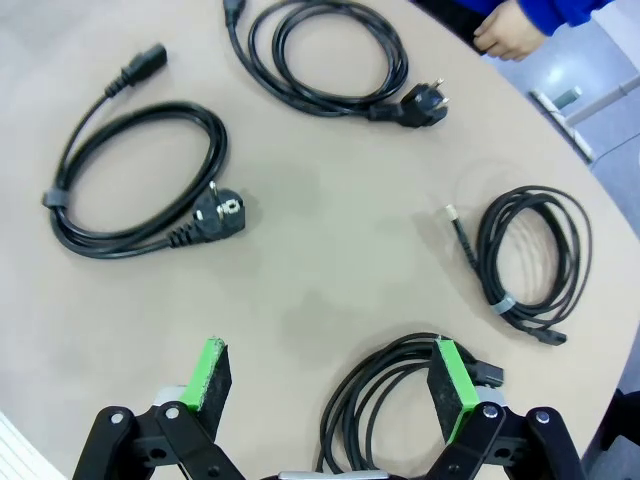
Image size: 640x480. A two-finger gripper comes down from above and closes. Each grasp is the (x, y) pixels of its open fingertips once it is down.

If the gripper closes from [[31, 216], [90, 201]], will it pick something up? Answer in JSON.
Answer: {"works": true}

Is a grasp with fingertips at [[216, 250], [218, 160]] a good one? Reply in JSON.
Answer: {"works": false, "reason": "off_balance"}

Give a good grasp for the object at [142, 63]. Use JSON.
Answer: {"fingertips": [[86, 105], [117, 153]]}

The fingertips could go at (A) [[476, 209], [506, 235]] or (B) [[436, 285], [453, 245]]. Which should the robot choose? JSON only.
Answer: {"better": "A", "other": "finger_hits_object"}

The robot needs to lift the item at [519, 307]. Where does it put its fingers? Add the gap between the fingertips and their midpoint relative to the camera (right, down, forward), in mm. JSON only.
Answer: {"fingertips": [[491, 197], [515, 234]], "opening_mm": 42, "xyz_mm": [170, -30, 308]}

